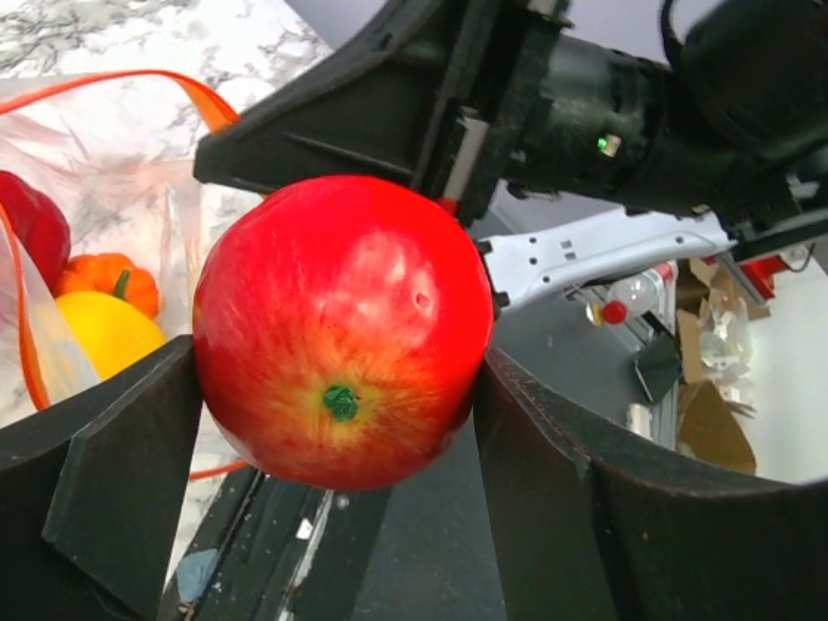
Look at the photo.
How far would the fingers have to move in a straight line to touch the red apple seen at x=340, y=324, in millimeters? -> 36 millimetres.
